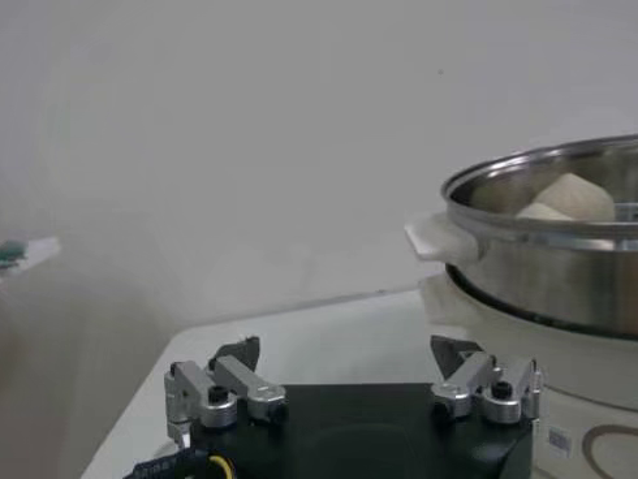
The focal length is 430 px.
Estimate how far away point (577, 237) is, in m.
0.249
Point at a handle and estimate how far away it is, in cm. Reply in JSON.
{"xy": [443, 244], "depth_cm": 32.5}
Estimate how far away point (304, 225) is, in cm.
67.9
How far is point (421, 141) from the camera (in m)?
0.637
